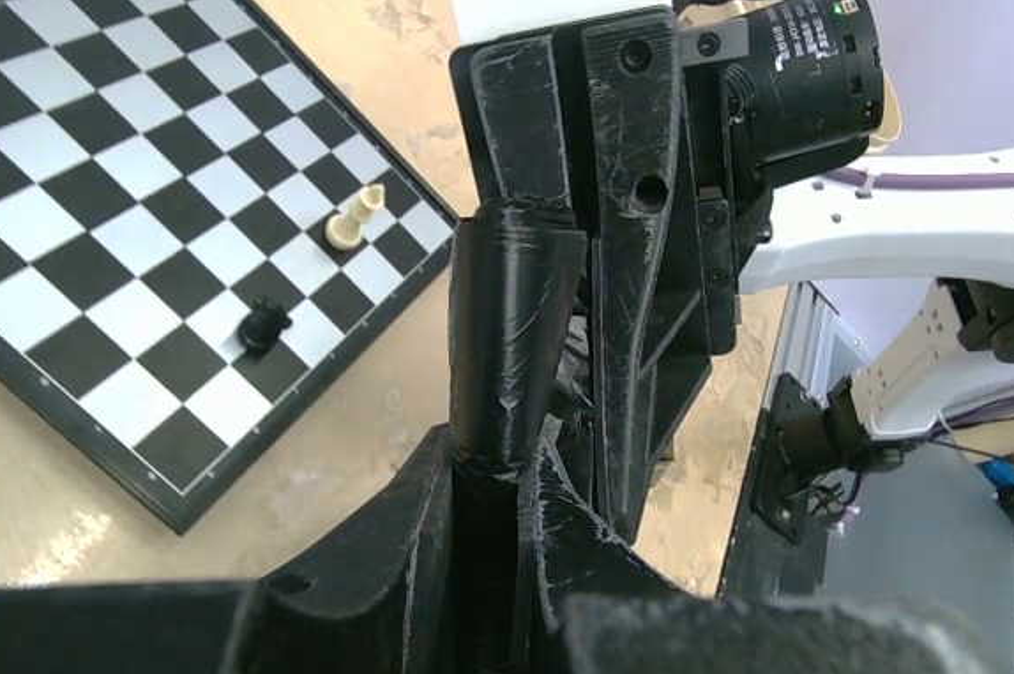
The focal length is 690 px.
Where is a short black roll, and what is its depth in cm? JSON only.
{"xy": [506, 332], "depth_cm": 11.0}
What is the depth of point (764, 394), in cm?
77.2
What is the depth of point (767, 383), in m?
0.79
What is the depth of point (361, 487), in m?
0.45
